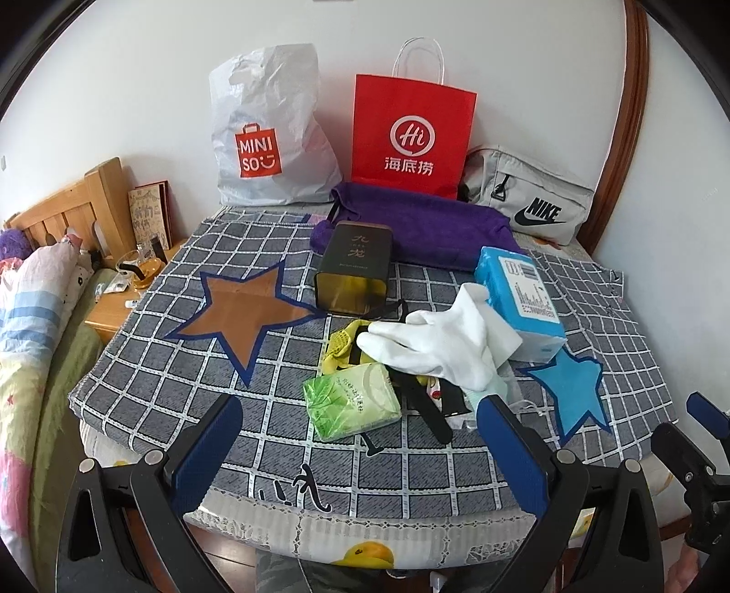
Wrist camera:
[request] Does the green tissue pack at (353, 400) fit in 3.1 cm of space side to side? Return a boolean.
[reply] false
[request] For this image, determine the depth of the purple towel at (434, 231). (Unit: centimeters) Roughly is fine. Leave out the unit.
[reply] 48
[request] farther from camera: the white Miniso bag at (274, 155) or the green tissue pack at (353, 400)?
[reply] white Miniso bag
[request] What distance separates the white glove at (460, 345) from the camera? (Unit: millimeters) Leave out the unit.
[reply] 227
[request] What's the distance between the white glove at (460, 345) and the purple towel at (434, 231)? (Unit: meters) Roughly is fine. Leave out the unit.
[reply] 0.32
